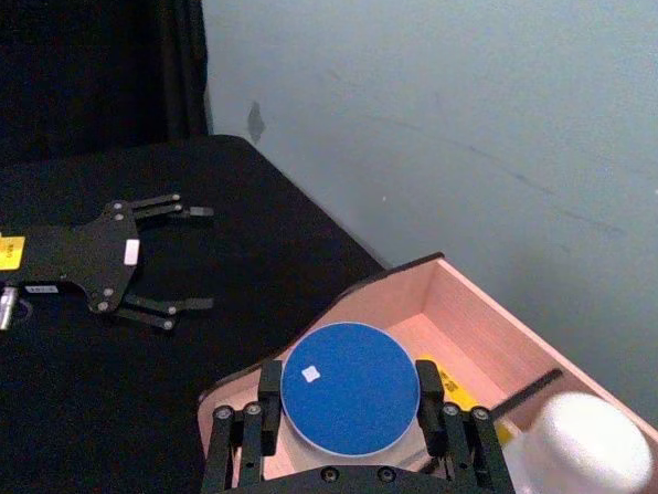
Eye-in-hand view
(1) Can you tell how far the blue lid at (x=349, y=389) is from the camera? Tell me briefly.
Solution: Roughly 15.1 centimeters from the viewpoint.
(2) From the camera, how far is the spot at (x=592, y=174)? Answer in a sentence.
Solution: It's 29.4 centimeters away.
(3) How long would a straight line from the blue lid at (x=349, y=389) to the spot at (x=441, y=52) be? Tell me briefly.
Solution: Just about 32.1 centimeters.
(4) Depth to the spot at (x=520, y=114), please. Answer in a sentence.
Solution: I'd say 32.5 centimeters.
